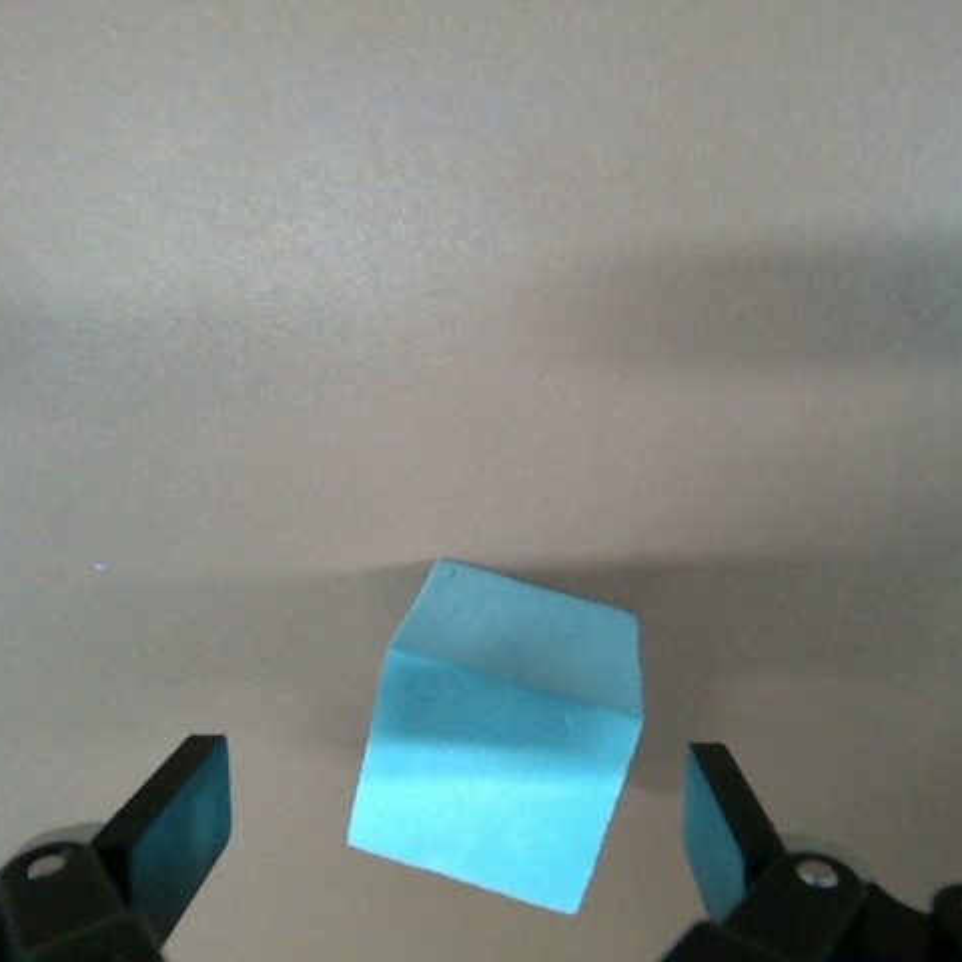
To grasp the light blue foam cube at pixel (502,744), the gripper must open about 6 cm.
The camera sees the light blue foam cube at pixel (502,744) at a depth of 18 cm.
